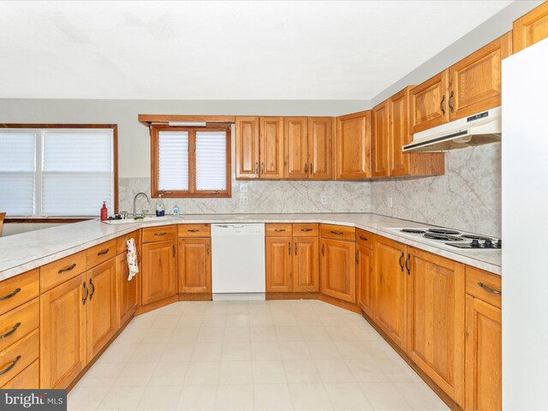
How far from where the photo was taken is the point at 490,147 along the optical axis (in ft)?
7.03

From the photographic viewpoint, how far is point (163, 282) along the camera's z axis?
339 cm

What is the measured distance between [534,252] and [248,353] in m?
1.96

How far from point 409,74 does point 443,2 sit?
1266 mm

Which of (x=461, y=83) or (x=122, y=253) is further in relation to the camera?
(x=122, y=253)

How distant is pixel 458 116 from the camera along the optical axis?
2.05m

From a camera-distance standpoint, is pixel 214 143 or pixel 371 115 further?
pixel 214 143

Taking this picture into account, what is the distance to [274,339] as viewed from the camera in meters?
2.63

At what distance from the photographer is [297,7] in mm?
2025

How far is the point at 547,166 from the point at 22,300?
86.3 inches

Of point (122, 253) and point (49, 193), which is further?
point (49, 193)

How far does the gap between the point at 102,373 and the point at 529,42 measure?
9.90ft

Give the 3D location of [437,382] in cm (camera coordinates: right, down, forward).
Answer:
(95, 103, 183)

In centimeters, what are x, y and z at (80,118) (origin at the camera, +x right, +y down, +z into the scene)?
(-248, -111, 402)

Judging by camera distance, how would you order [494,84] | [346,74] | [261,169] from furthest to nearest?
[261,169]
[346,74]
[494,84]

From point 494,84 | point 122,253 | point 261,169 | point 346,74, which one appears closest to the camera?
point 494,84

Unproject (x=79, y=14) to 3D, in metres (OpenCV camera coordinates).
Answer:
(-1.31, -1.29, 2.12)

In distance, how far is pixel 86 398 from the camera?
1.87 m

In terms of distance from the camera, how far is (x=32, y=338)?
152 centimetres

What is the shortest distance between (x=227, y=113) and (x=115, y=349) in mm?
2913

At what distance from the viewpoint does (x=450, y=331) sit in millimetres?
1720

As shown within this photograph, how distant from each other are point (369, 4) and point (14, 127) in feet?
14.4

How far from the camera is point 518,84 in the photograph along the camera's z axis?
1.15m
